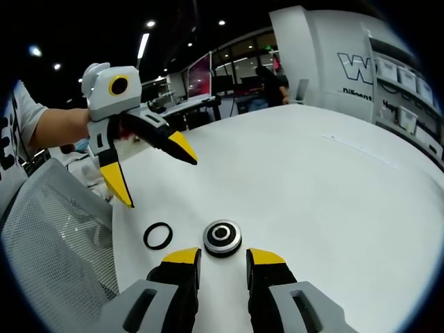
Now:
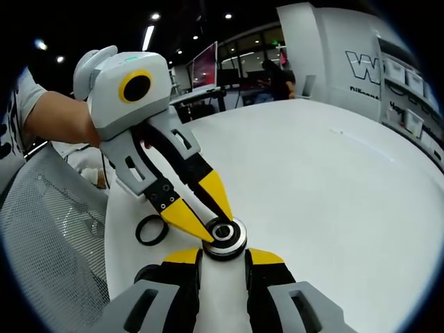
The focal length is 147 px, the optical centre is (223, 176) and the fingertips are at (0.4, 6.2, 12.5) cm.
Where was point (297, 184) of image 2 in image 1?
[290, 188]
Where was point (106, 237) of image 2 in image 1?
[114, 244]
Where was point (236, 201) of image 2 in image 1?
[233, 205]
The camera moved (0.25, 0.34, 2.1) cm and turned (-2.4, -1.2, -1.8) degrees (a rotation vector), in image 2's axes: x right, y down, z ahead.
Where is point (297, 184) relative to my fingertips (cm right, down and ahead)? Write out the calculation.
Same point in image 1: (290, 188)
Lens distortion: small
With the camera's turn undone = (290, 188) rotated by (2.4, 1.2, 1.8) degrees = (293, 184)
Shift in x = 293 - 297 = -4 px, too small to triangulate
Depth ≈ 18.9 cm
Right of the camera ≈ 10.5 cm
Down from the camera ≈ 1.1 cm
Offset = (right, down, depth) - fingertips = (10.5, 1.1, 18.9) - (0.4, 6.2, 12.5) = (10.1, -5.1, 6.4) cm
Between the fingers? no
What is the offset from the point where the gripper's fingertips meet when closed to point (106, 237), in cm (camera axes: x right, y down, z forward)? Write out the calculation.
Same point in image 1: (114, 244)
Lens distortion: too large to triangulate
Depth ≈ 15.1 cm
Right of the camera ≈ -17.2 cm
Down from the camera ≈ 9.0 cm
Offset = (right, down, depth) - fingertips = (-17.2, 9.0, 15.1) - (0.4, 6.2, 12.5) = (-17.6, 2.8, 2.6) cm
Between the fingers? no
